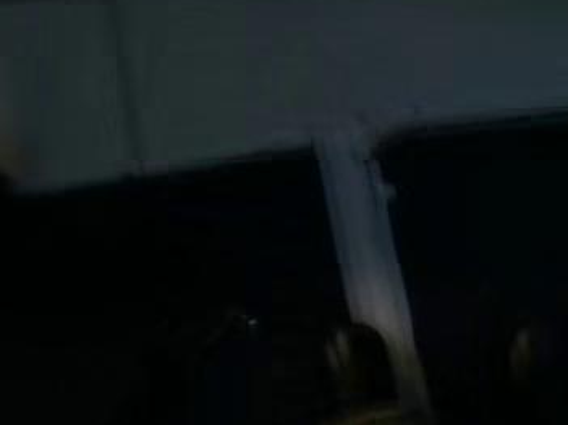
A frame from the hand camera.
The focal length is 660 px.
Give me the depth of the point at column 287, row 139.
628 mm

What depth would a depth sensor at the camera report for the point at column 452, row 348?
612 mm

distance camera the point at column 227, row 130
631 mm

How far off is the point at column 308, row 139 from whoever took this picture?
628 mm

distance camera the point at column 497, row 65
638 mm

